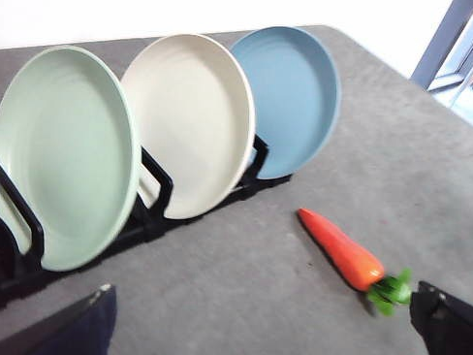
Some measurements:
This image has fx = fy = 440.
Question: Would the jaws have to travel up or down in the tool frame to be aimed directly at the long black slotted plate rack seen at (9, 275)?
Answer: Move the gripper down.

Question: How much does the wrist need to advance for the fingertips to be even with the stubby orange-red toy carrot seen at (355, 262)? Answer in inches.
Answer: Something like 13.3 inches.

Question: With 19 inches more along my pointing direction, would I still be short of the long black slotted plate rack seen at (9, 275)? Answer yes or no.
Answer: No.

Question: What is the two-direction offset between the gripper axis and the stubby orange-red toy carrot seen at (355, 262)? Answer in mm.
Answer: It's 102 millimeters to the right and 163 millimeters down.

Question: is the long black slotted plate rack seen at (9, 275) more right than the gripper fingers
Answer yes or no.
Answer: No.

